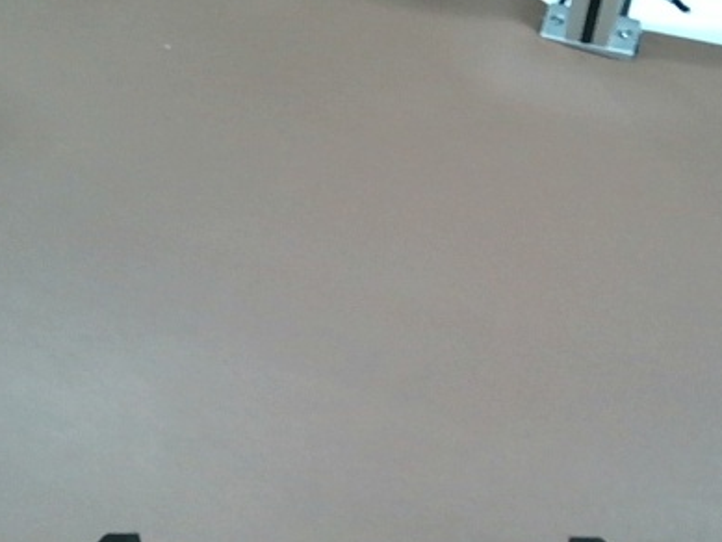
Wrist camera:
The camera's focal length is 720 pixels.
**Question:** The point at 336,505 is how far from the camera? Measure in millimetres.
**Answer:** 464

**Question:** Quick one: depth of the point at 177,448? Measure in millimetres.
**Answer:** 494

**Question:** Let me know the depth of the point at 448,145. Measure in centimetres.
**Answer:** 58.3

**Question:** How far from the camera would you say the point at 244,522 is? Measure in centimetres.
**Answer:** 46.6

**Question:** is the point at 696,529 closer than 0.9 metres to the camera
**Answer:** Yes.

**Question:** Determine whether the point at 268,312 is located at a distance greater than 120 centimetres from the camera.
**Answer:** No.

